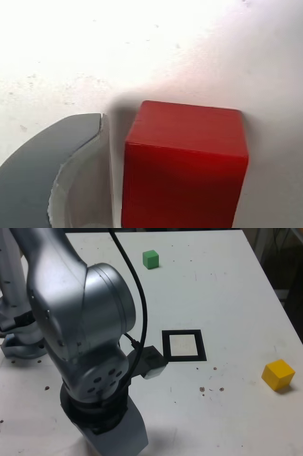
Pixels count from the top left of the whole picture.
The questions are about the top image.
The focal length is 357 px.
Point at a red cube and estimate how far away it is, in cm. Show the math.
Pixel: (184, 173)
Endpoints: (124, 168), (243, 181)
Apparent span = sqrt((243 - 124)^2 + (181 - 168)^2) = 120 px
Physical span: about 3.9 cm
Distance = focal length * physical span / apparent span = 357 * 3.9 / 120 = 11.6 cm
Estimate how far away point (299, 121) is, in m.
0.14
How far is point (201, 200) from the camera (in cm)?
12.2
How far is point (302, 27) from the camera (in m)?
0.12
